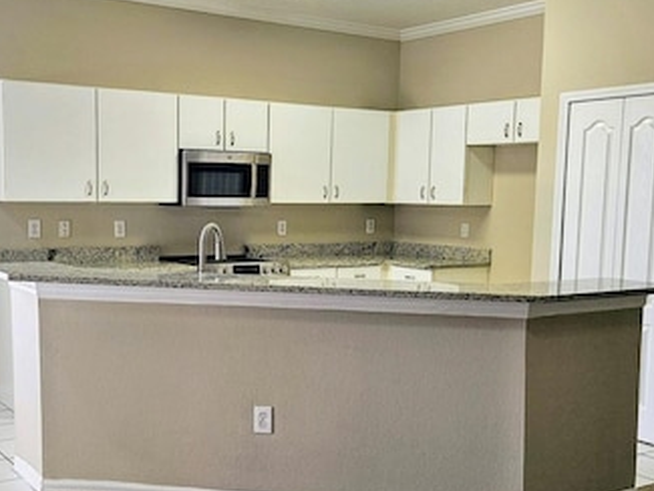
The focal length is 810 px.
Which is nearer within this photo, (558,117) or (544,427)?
(544,427)

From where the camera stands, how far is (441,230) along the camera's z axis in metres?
6.73

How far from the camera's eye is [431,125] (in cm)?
638

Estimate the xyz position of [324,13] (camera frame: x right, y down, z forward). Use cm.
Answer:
(-2, -176, 626)

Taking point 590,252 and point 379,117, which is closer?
point 590,252

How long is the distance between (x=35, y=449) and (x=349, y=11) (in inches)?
158

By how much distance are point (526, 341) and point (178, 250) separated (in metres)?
3.32

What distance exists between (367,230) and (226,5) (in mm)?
2211

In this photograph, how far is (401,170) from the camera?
661 centimetres

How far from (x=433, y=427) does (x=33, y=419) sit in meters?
1.81

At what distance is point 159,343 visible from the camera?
3.44m

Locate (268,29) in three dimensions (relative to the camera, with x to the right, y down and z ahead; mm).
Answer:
(-456, -1655, 6273)

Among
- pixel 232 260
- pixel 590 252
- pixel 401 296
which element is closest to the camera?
pixel 401 296

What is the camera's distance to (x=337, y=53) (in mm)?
6650

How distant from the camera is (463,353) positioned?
326 cm

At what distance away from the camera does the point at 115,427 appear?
3498 millimetres

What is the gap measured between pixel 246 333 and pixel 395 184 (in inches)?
138

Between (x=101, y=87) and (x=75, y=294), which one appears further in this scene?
(x=101, y=87)

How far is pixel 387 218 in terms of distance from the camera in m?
7.10

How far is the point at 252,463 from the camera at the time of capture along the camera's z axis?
3.44 metres

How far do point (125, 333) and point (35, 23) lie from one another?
2726 millimetres

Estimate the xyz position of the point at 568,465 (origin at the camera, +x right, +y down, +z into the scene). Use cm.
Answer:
(100, 92, 343)

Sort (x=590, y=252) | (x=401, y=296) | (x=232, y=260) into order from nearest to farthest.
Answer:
(x=401, y=296), (x=590, y=252), (x=232, y=260)
